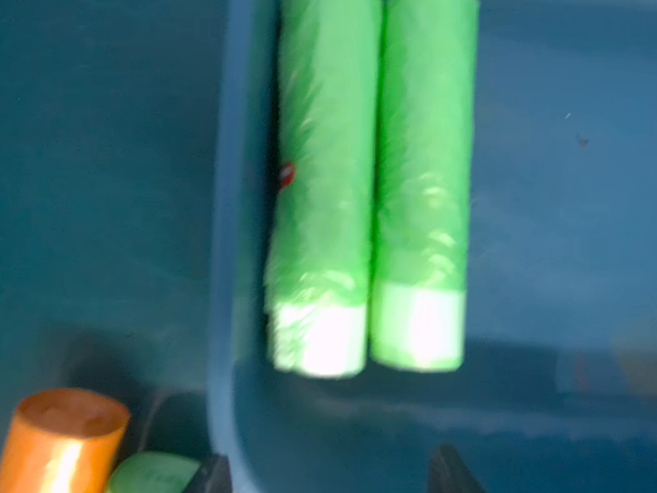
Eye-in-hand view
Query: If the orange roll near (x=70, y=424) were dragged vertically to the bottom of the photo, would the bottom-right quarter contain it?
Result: no
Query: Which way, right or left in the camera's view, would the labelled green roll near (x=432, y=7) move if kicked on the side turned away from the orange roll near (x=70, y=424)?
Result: left
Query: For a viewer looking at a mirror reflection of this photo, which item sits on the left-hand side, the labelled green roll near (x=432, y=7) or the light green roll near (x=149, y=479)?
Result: the labelled green roll
